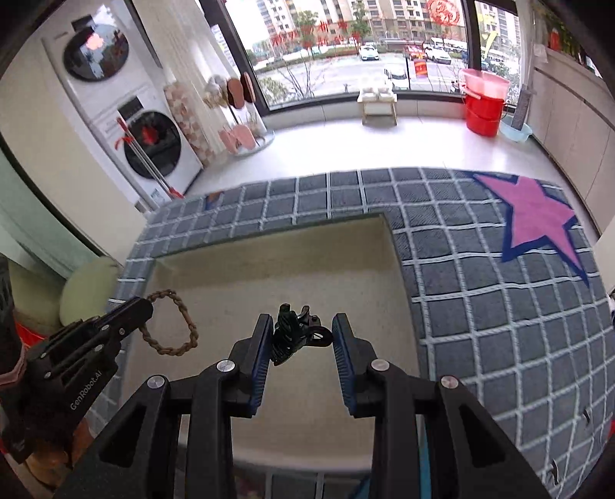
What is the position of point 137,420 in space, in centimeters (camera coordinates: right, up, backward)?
(-4.9, -4.7, -4.6)

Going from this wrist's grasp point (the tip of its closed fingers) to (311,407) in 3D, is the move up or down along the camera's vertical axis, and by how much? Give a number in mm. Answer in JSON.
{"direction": "down", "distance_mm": 79}

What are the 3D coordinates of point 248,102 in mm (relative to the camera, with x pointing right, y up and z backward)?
(-365, 1117, -1348)

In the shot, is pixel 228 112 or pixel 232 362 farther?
pixel 228 112

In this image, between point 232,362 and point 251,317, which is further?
point 251,317

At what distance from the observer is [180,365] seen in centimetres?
21.0

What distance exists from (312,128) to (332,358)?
1.778m

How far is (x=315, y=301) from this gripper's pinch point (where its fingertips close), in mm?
86

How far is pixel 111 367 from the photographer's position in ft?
0.311

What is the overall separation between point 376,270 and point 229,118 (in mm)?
1832

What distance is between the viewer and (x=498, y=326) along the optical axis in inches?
5.86

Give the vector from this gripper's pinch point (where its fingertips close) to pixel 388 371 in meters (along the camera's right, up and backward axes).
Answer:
(0.028, -0.001, 0.059)

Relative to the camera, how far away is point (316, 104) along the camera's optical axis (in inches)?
60.36

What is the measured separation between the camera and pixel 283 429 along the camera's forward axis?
155 millimetres

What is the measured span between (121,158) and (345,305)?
1.459 metres

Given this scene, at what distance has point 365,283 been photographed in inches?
8.32

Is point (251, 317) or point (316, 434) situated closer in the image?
point (316, 434)

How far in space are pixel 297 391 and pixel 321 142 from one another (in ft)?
5.085

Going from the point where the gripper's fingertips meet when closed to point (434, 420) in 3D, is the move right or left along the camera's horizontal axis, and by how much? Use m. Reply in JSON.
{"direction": "right", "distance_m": 0.041}

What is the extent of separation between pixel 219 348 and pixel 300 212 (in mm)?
183

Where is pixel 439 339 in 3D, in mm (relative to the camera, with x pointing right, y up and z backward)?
(114, -65, -165)

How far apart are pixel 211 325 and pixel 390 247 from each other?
19.1 centimetres

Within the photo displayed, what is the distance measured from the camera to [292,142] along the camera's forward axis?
1.534 meters

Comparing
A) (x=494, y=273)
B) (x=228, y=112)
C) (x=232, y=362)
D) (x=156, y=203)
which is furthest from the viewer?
(x=228, y=112)

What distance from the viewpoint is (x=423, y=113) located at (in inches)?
53.01

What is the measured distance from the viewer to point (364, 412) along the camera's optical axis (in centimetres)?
6.2

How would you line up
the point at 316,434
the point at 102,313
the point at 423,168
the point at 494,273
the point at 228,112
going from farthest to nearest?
the point at 228,112 > the point at 102,313 > the point at 423,168 > the point at 494,273 > the point at 316,434
